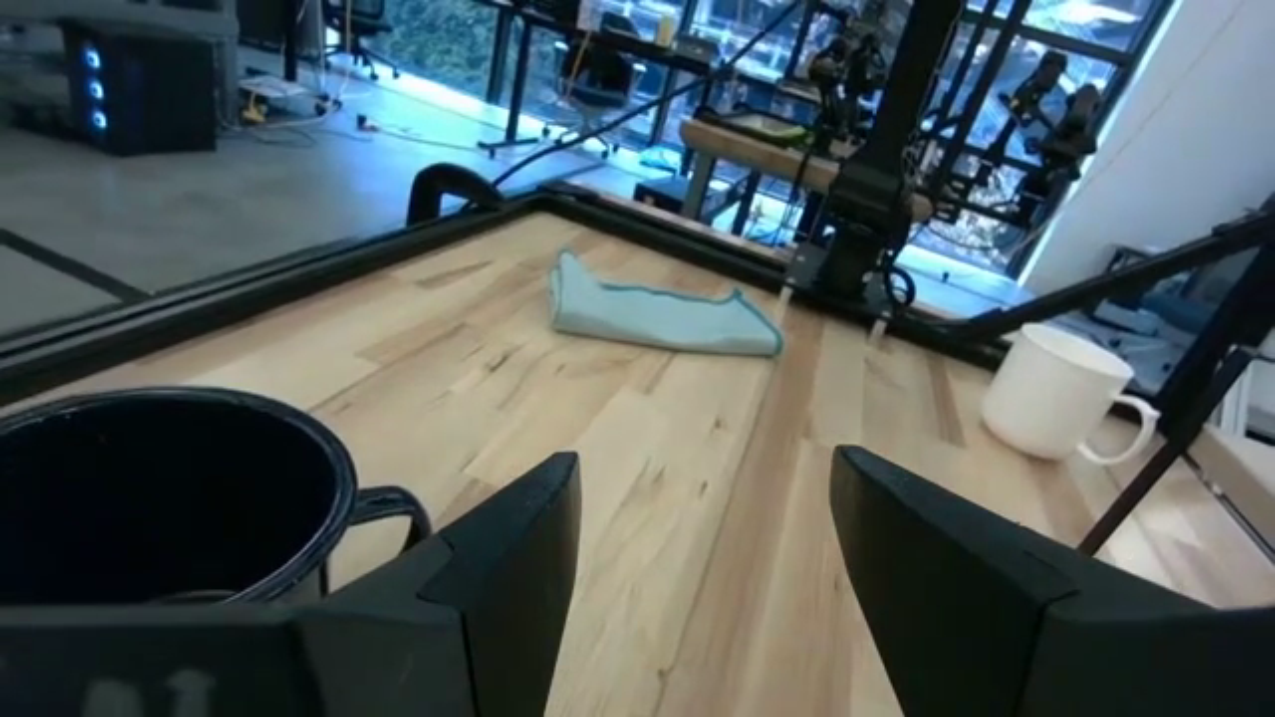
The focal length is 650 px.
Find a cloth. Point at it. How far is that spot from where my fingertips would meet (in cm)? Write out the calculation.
Where the fingertips would meet: at (703, 477), depth ≈ 11.0 cm
Cloth: at (618, 311), depth ≈ 53.8 cm
Forward = object depth - fingertip depth = 53.8 - 11.0 = 42.8 cm
Right of the fingertips ≈ -3.1 cm
Down from the fingertips ≈ -6.3 cm
Straight-line distance = √(forward² + right² + down²) = √(42.8² + (-3.1)² + (-6.3)²) = 43.4 cm
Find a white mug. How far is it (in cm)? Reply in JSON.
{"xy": [1060, 381], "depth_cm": 50.8}
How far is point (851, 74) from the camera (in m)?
1.85
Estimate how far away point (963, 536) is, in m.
0.07
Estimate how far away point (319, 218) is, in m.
2.57
